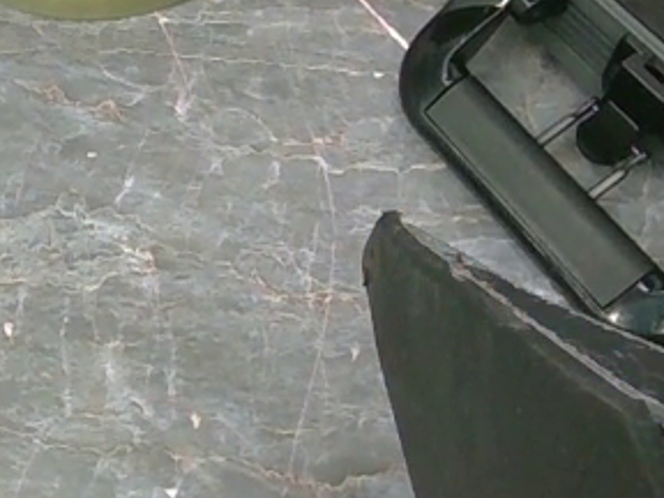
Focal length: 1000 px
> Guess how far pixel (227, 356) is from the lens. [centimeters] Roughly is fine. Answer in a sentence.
The estimated depth of pixel (227, 356) from the camera is 34 centimeters.
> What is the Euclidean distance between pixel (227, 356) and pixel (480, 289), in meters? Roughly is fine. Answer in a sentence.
The direct distance between pixel (227, 356) and pixel (480, 289) works out to 0.23 meters.
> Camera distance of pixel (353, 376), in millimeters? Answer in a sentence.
The range from the camera to pixel (353, 376) is 343 millimeters.
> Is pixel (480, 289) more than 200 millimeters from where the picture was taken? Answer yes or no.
no
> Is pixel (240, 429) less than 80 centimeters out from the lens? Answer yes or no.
yes
